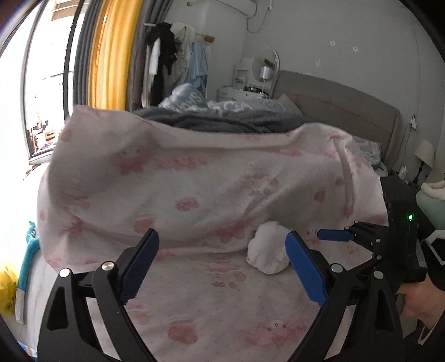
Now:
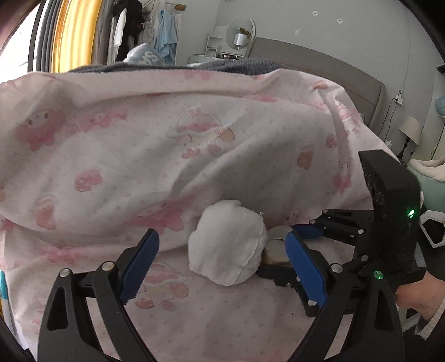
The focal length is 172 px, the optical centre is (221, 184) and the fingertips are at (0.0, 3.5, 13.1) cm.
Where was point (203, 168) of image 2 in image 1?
[261, 201]
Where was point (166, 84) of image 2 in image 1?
[234, 143]
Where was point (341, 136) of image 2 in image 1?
[348, 176]
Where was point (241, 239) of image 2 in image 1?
[279, 243]
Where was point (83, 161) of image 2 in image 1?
[181, 191]
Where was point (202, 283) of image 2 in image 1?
[254, 272]
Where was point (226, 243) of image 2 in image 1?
[270, 246]
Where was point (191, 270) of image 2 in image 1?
[248, 264]
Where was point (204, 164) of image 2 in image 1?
[261, 199]
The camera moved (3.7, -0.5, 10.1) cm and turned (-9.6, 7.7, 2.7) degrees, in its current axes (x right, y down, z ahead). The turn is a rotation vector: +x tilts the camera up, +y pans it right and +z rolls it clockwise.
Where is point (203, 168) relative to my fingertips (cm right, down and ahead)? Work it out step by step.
Match in image 1: (261, 201)
Lens distortion: small
With the camera's turn undone = (261, 201) rotated by (9.6, -7.7, -2.7) degrees = (237, 171)
Disparity in x = 237 - 203 = 34 px
Pixels from centre = 237 - 221 = 16 px
Depth = (focal length * move right - pixels from centre * move ahead) / disparity = (172 * 3.7 - 16 * 10.1) / 34 = (636.4 - 161.6) / 34 = 474.8 / 34 = 14.0 cm
Right of the camera = (x - centre x) * depth / focal length = (203 - 221) * 14.0 / 172 = -1.5 cm
Down from the camera = (y - centre y) * depth / focal length = (168 - 184) * 14.0 / 172 = -1.3 cm
From the fingertips = (right, down, depth) - fingertips = (-1.5, -1.3, 14.0) - (0.0, 3.5, 13.1) = (-1.5, -4.8, 0.9) cm
Between the fingers? no
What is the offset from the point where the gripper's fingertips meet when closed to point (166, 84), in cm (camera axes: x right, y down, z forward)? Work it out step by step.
Match in image 1: (234, 143)
Lens distortion: too large to triangulate
Depth by eye ~ 14.9 cm
Right of the camera ~ -5.7 cm
Down from the camera ~ -10.4 cm
From the fingertips = (right, down, depth) - fingertips = (-5.7, -10.4, 14.9) - (0.0, 3.5, 13.1) = (-5.7, -13.9, 1.8) cm
Between the fingers? no
